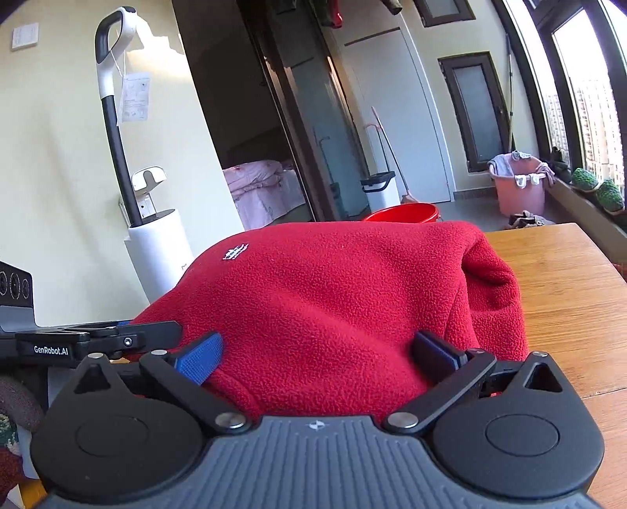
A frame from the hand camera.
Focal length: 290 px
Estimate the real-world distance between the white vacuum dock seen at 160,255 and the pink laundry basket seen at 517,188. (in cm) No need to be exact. Approximately 179 centimeters
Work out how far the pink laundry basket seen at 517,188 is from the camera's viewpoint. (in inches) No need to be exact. Approximately 55 inches
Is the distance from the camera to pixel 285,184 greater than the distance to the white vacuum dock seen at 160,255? Yes
